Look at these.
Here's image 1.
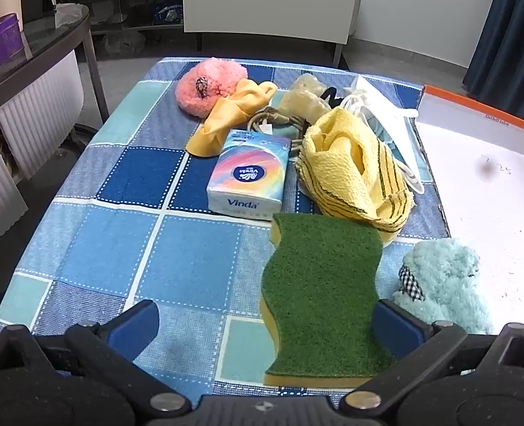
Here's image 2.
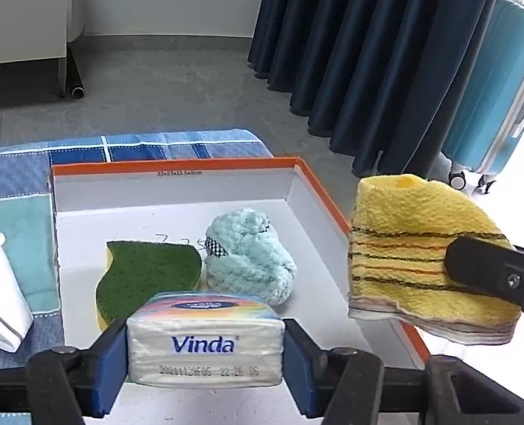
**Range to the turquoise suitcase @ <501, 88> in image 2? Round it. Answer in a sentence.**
It's about 101 cm away.

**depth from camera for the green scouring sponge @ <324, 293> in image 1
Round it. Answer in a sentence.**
I'd say 15 cm.

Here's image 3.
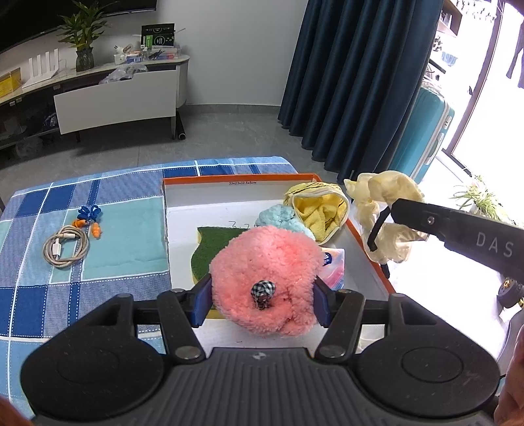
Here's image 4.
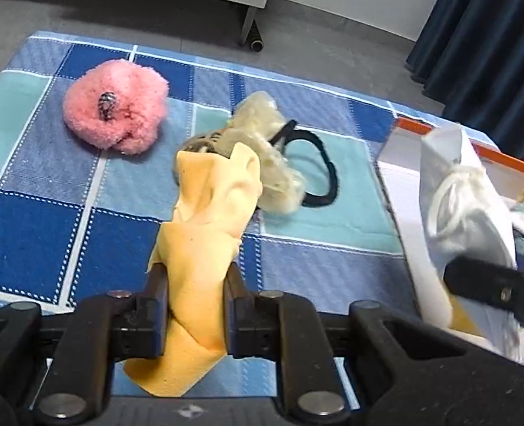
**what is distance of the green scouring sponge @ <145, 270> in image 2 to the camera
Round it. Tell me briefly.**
Approximately 27 cm.

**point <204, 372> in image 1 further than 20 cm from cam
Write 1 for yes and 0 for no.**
0

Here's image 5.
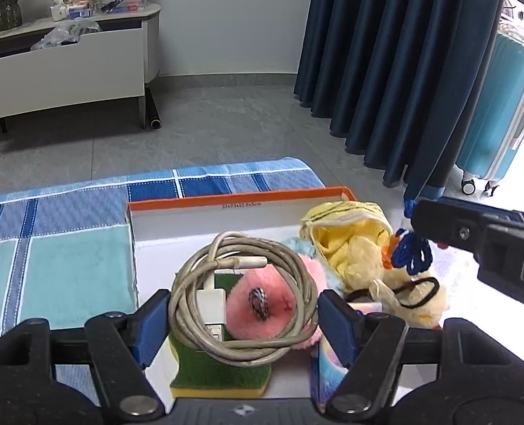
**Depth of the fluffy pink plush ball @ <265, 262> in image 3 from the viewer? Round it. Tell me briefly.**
Roughly 13 cm.

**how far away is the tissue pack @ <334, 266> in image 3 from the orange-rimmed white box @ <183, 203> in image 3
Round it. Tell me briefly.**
19 cm or so.

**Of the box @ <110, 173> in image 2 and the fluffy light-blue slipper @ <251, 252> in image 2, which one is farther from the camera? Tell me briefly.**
Looks like the box.

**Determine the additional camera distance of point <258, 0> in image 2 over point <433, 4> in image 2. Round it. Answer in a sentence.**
The gap is 61 cm.

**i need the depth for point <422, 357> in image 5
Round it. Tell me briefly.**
Around 9 cm.

